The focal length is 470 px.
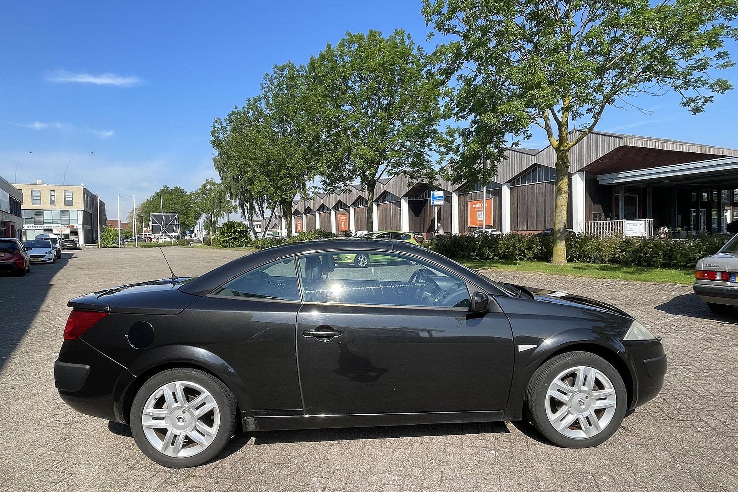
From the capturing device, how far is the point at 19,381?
5.25 metres

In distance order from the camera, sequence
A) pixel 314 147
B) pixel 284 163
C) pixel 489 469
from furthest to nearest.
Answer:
1. pixel 284 163
2. pixel 314 147
3. pixel 489 469

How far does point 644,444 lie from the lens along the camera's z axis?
3488 millimetres

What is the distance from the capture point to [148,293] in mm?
3570

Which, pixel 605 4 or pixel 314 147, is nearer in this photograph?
pixel 605 4

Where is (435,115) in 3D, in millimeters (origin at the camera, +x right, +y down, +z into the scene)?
(3249, -6349, 23094)

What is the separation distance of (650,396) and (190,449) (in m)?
3.40

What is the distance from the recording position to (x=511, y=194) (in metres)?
36.4

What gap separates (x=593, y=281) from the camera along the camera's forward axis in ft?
43.7

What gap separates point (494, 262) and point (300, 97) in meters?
18.6

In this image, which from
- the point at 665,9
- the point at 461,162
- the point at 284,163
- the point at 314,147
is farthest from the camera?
the point at 284,163

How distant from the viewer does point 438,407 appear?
3.38 meters

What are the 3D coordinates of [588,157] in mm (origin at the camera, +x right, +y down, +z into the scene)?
(13829, -5600, 29891)

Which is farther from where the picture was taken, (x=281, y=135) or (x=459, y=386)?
(x=281, y=135)

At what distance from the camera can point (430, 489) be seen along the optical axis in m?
2.94

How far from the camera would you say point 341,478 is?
121 inches

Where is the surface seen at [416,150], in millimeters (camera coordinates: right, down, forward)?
(2401, -4783, 23781)

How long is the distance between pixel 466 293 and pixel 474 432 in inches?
44.9

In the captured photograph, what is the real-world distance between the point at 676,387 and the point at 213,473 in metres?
4.33

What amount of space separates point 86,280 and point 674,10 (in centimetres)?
2102

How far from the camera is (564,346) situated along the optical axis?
3381mm

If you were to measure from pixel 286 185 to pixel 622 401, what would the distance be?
3413cm

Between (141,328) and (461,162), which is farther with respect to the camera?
(461,162)
